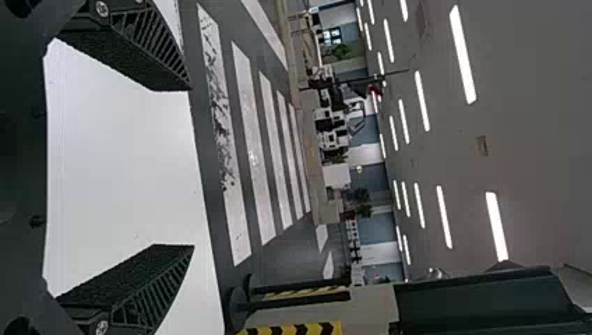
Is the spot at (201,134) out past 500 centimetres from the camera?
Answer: no
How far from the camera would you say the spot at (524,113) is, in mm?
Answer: 2791 millimetres
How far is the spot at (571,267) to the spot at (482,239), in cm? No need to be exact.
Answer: 186 centimetres
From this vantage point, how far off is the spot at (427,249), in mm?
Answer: 8085 millimetres
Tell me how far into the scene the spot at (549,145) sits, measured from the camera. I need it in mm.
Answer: 2526 millimetres
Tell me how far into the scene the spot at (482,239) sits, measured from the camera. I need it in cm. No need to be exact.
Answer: 431 centimetres
